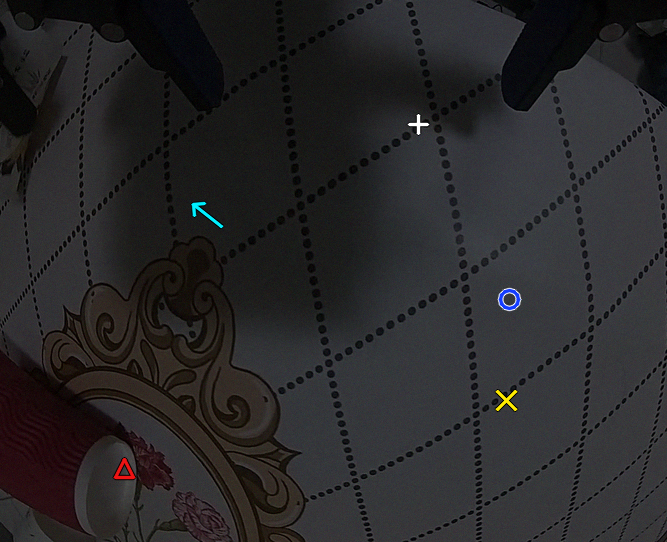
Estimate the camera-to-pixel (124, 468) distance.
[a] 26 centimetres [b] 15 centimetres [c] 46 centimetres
b
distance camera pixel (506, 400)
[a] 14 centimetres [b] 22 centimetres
a
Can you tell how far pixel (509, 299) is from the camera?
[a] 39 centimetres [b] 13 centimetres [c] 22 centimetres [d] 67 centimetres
b
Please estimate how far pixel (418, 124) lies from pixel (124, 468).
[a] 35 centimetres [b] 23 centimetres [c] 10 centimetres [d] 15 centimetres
b
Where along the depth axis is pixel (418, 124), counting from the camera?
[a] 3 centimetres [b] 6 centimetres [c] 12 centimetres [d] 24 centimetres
c
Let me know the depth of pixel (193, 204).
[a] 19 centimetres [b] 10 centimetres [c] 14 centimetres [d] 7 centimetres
c
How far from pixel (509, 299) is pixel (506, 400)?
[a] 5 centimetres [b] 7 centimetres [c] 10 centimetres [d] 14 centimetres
a
